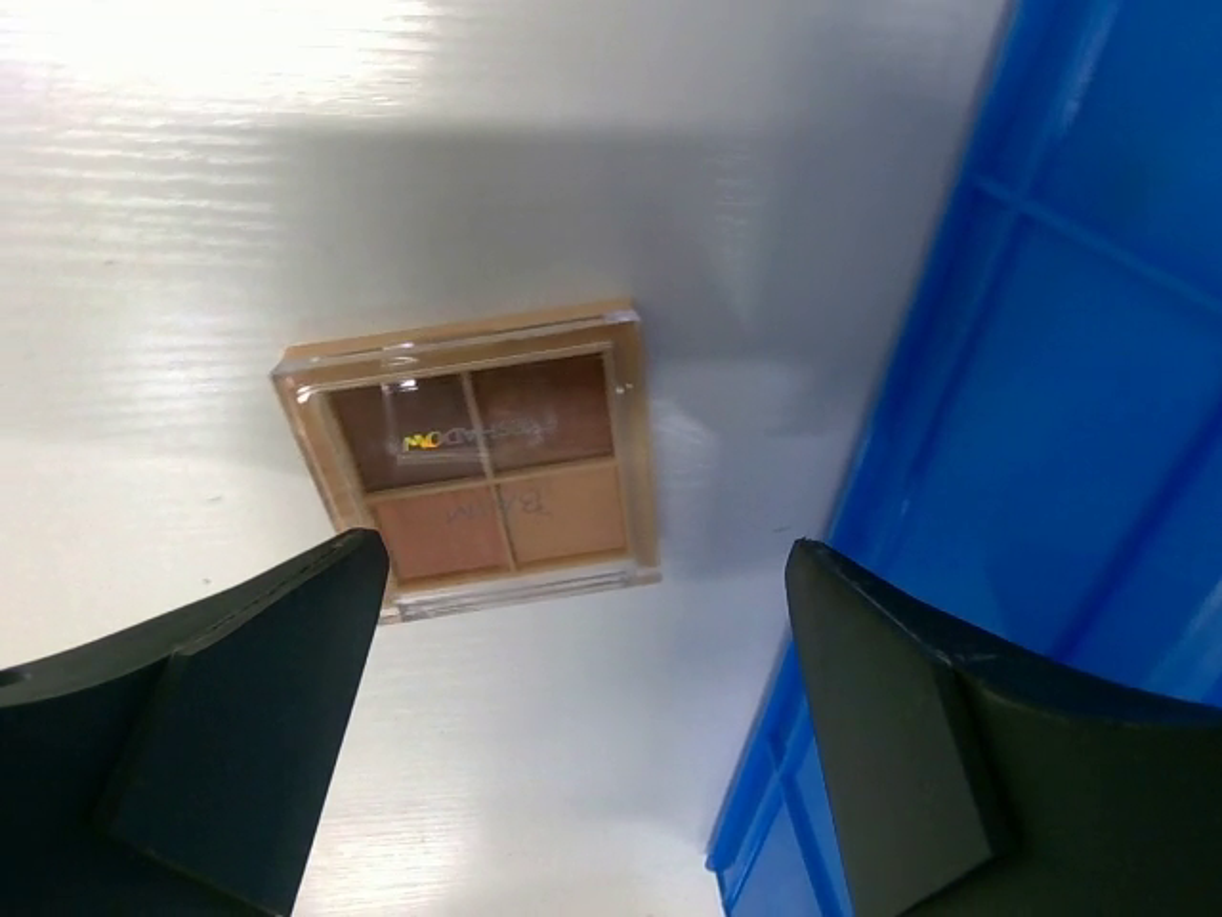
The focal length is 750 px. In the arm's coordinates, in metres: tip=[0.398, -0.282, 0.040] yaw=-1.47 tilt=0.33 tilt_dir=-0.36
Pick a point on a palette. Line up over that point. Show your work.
Palette: pixel (485, 444)
Going straight down, the gripper lands at: (572, 502)
Error right in the image: about -0.016 m
Error up in the image: about 0.017 m
Image right, in the arm's axes = (cos(yaw), sin(yaw)) = (cos(-1.47), sin(-1.47)) = (0.101, -0.995)
Image up, in the arm's axes = (-sin(yaw), cos(yaw)) = (0.995, 0.101)
Move = error right * image right + error up * image up = -0.016 * (0.101, -0.995) + 0.017 * (0.995, 0.101) = (0.015, 0.018) m
Target = tip + move = (0.398, -0.282) + (0.015, 0.018) = (0.413, -0.264) m
Distance to move = sqrt(0.015^2 + 0.018^2) = 0.023 m
Lined up before moving (within 0.02 m)? 0.023 >= 0.02, so no
